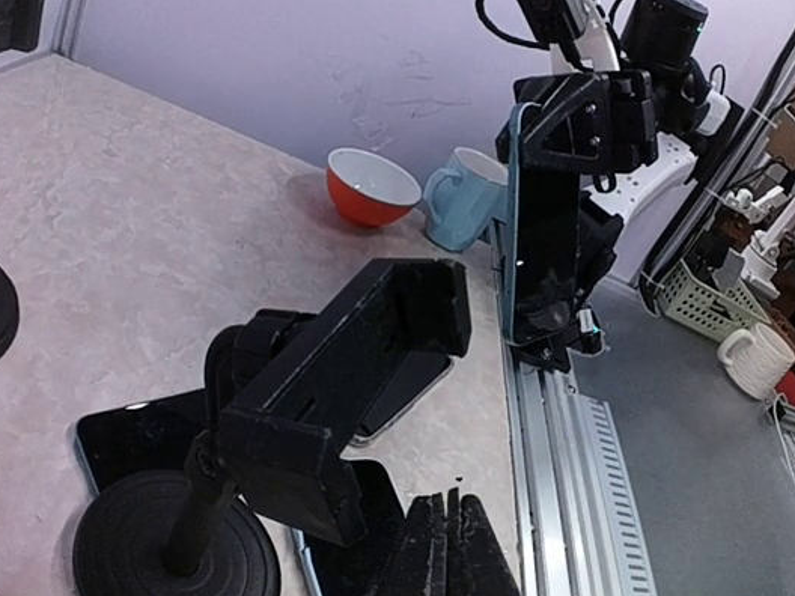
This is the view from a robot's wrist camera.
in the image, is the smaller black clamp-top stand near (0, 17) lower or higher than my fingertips In the image, the smaller black clamp-top stand near (0, 17) appears higher than the fingertips.
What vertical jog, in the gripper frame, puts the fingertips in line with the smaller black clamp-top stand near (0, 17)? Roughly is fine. The gripper should go 0.11m up.
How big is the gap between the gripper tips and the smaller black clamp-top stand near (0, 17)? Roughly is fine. That's about 0.28m.
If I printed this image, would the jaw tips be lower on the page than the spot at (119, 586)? No.
